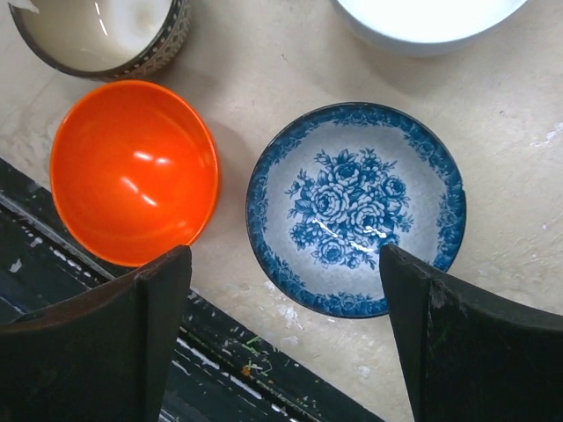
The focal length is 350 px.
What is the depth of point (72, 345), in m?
0.068
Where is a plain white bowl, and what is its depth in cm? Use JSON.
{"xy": [407, 24], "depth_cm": 22.1}
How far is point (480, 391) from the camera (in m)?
0.073
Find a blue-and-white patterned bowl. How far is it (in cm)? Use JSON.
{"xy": [354, 179], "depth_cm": 23.0}
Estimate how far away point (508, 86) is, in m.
0.221
